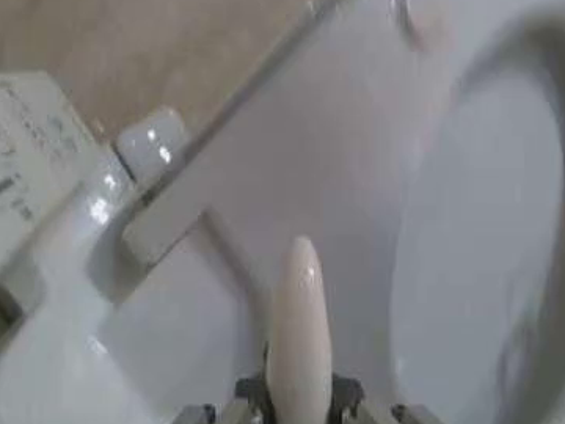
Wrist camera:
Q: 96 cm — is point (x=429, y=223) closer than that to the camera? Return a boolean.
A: True
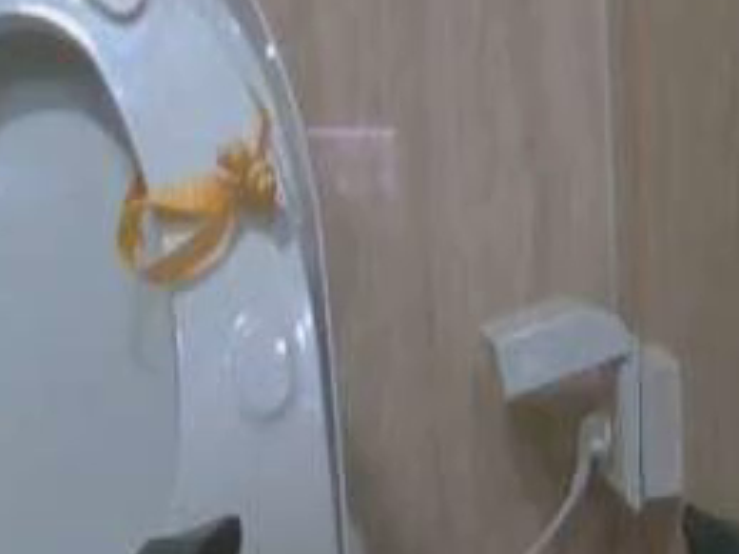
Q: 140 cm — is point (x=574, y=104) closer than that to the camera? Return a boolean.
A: True
